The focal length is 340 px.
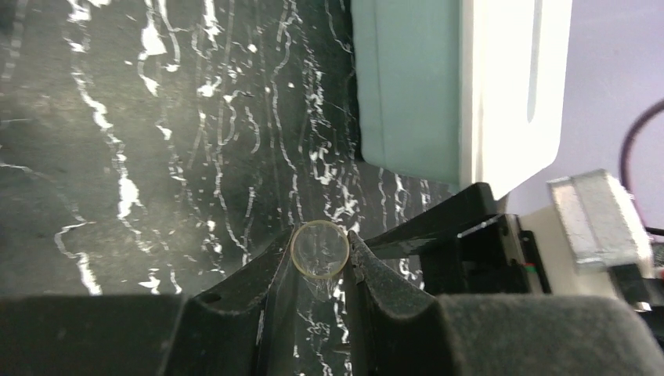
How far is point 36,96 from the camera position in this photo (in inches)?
7.74

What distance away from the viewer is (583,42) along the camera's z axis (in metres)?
0.612

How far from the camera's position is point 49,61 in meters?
0.198

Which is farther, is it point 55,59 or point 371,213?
point 371,213

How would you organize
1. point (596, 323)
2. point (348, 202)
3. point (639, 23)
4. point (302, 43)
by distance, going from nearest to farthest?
point (596, 323)
point (302, 43)
point (348, 202)
point (639, 23)

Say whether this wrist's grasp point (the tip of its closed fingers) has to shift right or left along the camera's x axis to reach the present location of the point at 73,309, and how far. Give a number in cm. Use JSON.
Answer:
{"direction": "left", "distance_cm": 2.2}

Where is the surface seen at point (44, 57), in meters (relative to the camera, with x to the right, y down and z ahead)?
(-0.166, -0.079, 0.197)

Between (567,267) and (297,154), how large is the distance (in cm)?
23.4

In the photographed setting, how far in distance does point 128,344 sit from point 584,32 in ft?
2.674

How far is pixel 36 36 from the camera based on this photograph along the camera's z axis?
0.634ft

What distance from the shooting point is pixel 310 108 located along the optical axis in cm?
33.8

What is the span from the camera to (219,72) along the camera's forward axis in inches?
10.60

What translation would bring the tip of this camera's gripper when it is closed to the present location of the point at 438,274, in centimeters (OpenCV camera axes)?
(8.4, 4.3, 9.7)

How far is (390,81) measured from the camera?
12.91 inches

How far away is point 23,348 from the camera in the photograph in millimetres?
30

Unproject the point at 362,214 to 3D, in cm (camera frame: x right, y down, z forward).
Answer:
(4.6, 2.8, 41.7)

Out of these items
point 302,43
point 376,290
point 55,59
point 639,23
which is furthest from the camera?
point 639,23

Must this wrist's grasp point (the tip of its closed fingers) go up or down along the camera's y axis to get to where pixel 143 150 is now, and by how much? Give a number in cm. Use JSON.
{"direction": "up", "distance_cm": 4.7}

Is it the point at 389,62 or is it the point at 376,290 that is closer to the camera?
the point at 376,290

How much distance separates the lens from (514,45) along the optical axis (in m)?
0.272

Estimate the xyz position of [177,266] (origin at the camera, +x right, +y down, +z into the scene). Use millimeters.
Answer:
(-118, 60, 269)

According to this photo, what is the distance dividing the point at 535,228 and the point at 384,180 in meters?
0.245

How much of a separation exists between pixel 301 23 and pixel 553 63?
263 mm

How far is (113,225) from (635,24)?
2.635ft

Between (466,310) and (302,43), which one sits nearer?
(466,310)

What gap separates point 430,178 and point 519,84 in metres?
0.110

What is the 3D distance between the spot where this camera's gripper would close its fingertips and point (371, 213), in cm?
28.6
